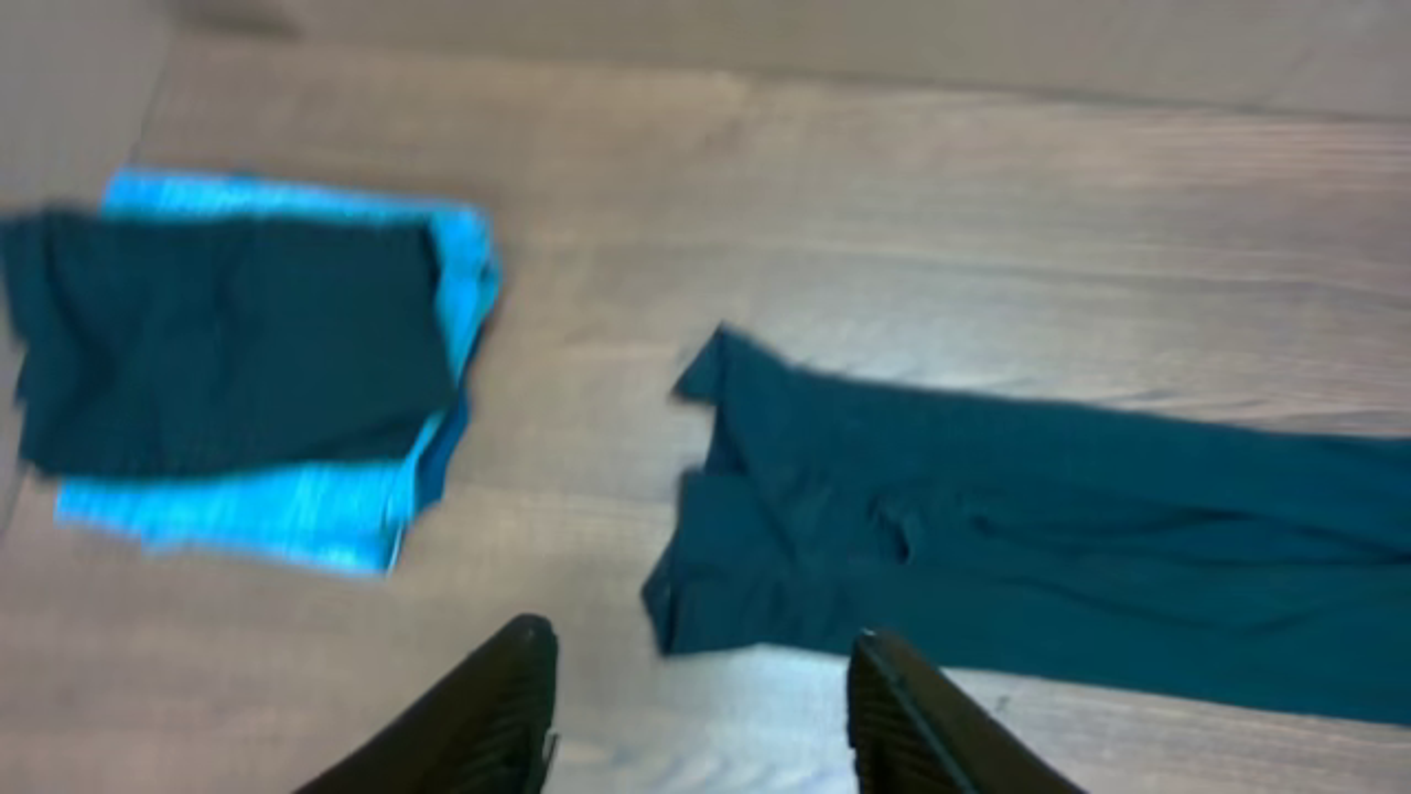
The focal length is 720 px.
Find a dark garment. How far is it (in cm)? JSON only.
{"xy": [1081, 543], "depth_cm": 49.7}
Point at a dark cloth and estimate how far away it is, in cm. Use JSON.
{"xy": [232, 338], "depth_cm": 43.3}
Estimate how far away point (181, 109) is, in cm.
60.9
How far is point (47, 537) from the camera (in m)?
0.51
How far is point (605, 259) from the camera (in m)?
0.57
